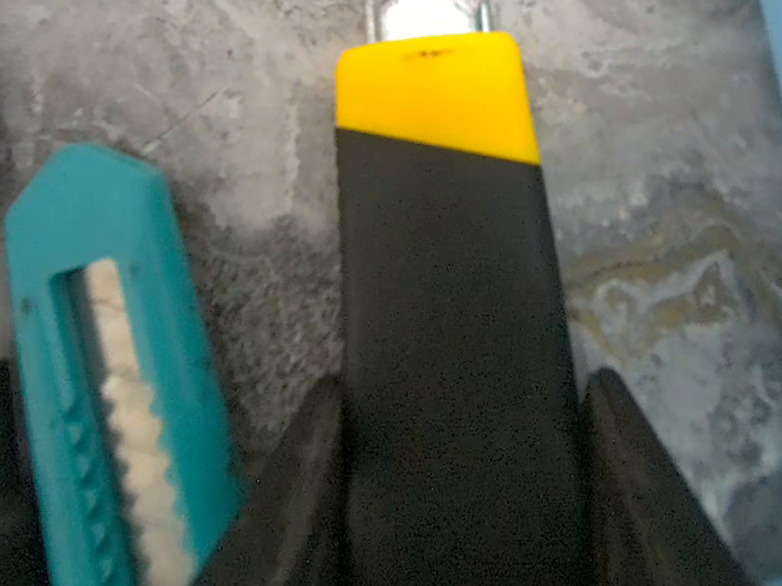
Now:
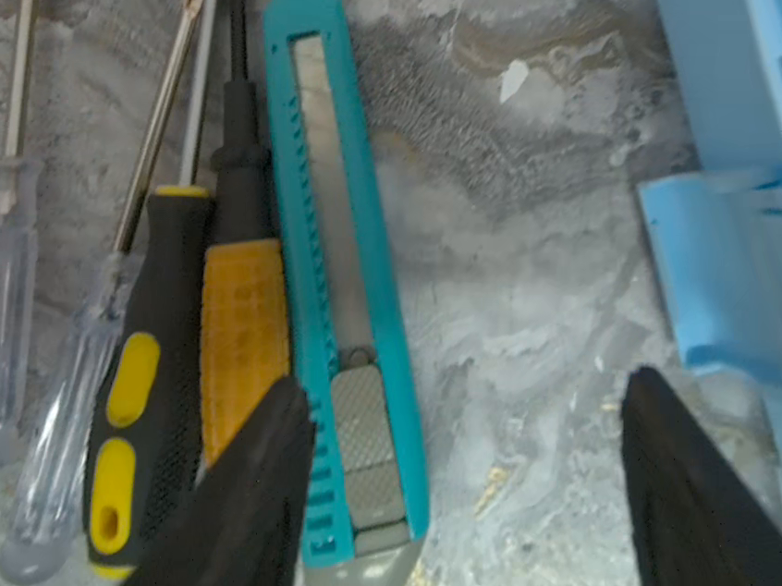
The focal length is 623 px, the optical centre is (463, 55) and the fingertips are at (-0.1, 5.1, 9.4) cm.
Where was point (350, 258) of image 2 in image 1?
out of view
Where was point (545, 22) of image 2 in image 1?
[590, 232]
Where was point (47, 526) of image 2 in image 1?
out of view
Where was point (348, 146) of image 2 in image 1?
[188, 488]
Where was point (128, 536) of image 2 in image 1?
out of view
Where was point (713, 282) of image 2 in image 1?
out of view
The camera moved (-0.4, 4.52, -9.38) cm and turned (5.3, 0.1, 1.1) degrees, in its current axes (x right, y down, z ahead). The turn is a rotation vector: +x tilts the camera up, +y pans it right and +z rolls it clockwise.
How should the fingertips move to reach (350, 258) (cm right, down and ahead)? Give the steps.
In image 1: out of view, so can't triangulate
Depth: about 17.3 cm
Right of the camera: about -3.1 cm
Down from the camera: about 5.3 cm
From the fingertips = (right, down, depth) - fingertips = (-3.1, 5.3, 17.3) - (-0.1, 5.1, 9.4) = (-3.0, 0.2, 7.9) cm
If I closed now, would that point be between the fingertips? no
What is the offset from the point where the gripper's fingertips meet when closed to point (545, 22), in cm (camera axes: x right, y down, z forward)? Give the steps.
In image 1: (590, 232)
Lens distortion: small
Corrected for the turn = (590, 232) rotated by (-5.3, -0.1, -1.1) degrees = (597, 293)
Shift in y = 293 - 22 = 271 px
Pixels from centre = 293 - 55 = 238 px
Depth = (focal length * move down - pixels from centre * move ahead) / shift = (623 * 4.52 - 238 * (-9.38)) / 271 = (2815.96 - (-2232.44)) / 271 = 5048.4 / 271 = 18.6 cm
Right of the camera = (x - centre x) * depth / focal length = (545 - 463) * 18.6 / 623 = 2.4 cm
Down from the camera = (y - centre y) * depth / focal length = (22 - 55) * 18.6 / 623 = -1.0 cm
From the fingertips = (right, down, depth) - fingertips = (2.4, -1.0, 18.6) - (-0.1, 5.1, 9.4) = (2.5, -6.1, 9.2) cm
If I closed now, would that point be between the fingertips? no
